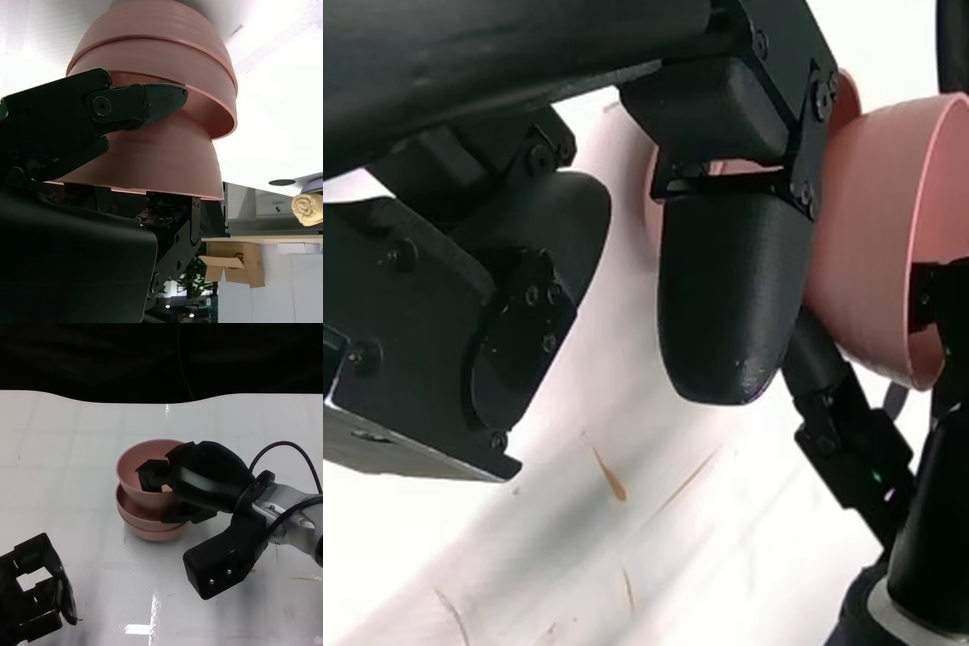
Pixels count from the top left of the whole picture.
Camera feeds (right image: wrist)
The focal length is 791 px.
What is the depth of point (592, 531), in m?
0.39
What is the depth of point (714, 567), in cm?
51.0
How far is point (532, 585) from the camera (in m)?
0.36
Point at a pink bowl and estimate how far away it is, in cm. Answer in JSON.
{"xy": [904, 232], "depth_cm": 26.6}
